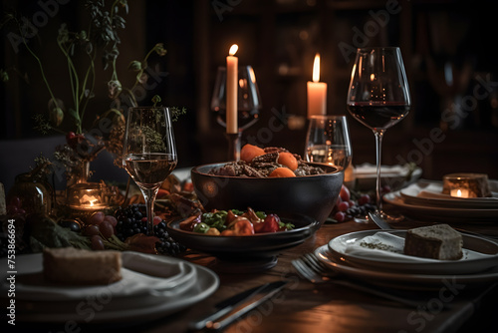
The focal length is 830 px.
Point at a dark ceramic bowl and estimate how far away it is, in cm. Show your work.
Position in the image: (248, 241)
Opposite edges: (178, 241), (318, 227)
Apparent size = √((318 − 178)² + (241 − 227)²) = 141 px
Actual size ≈ 16.3 cm
Depth = focal length × actual size ÷ apparent size = 830 × 16.3 ÷ 141 = 96.0 cm
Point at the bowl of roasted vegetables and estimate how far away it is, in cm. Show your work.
Position in the image: (269, 182)
Opposite edges: (191, 178), (339, 186)
Apparent size = √((339 − 191)² + (186 − 178)²) = 148 px
Actual size ≈ 20.5 cm
Depth = focal length × actual size ÷ apparent size = 830 × 20.5 ÷ 148 = 115.0 cm
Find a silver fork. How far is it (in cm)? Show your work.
Position in the image: (328, 275)
Opposite edges: (292, 261), (423, 305)
Apparent size = √((423 − 292)² + (305 − 261)²) = 138 px
Actual size ≈ 16.4 cm
Depth = focal length × actual size ÷ apparent size = 830 × 16.4 ÷ 138 = 98.6 cm
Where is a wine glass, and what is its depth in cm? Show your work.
Position in the image: (378, 97)
Opposite edges: (378, 47), (382, 216)
Apparent size = √((382 − 378)² + (216 − 47)²) = 169 px
Actual size ≈ 25.9 cm
Depth = focal length × actual size ÷ apparent size = 830 × 25.9 ÷ 169 = 127.2 cm
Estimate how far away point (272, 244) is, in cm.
96.0
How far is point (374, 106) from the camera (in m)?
1.27
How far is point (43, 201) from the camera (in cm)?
118.3
